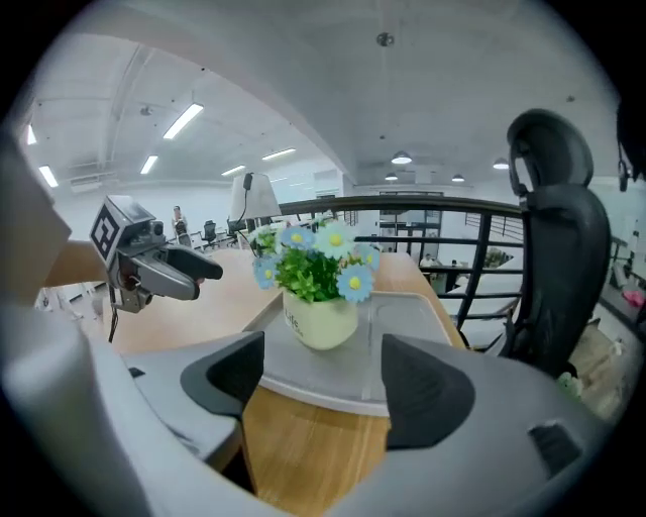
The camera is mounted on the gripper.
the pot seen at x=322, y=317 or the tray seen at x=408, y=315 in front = The pot.
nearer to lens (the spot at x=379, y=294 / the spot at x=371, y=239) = The spot at x=379, y=294.
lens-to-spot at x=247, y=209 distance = 47.3 cm.
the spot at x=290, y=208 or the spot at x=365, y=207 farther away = The spot at x=290, y=208.
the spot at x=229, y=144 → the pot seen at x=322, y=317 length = 581.3 cm.
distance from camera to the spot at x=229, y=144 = 368.0 cm.
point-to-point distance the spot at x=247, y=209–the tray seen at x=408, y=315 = 54.6 cm.
